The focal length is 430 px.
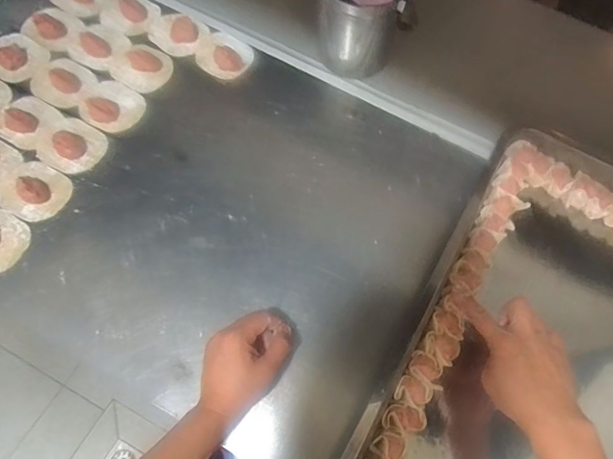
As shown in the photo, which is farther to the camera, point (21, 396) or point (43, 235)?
point (21, 396)

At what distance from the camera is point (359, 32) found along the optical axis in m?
0.592

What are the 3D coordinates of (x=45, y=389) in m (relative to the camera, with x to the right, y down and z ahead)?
(-0.740, 0.460, 1.235)

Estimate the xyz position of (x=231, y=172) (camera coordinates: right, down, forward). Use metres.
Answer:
(-0.096, -0.073, 0.578)

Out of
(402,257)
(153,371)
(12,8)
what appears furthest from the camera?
(12,8)

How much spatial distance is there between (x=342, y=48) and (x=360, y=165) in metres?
0.171

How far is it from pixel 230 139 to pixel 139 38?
0.211 m

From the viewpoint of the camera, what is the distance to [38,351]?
1.241 meters

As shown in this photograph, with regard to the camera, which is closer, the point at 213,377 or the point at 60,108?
the point at 213,377

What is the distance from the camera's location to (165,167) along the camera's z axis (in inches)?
22.80

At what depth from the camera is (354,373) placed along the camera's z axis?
18.70 inches

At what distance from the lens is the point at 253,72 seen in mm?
637

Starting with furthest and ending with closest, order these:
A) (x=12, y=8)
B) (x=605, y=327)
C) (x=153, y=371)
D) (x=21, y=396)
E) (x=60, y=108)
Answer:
1. (x=21, y=396)
2. (x=605, y=327)
3. (x=12, y=8)
4. (x=60, y=108)
5. (x=153, y=371)

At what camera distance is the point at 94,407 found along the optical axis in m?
1.228

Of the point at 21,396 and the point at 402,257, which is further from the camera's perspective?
the point at 21,396

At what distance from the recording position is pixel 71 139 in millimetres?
580

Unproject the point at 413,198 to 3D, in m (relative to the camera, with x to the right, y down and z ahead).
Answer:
(0.142, -0.040, 0.561)

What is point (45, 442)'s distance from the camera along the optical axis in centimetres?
120.9

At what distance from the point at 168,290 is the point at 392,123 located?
37.0cm

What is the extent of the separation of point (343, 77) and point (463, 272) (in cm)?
34.0

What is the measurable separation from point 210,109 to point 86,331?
32.7 cm

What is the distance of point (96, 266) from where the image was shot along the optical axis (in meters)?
0.524

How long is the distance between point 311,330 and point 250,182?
0.693 ft
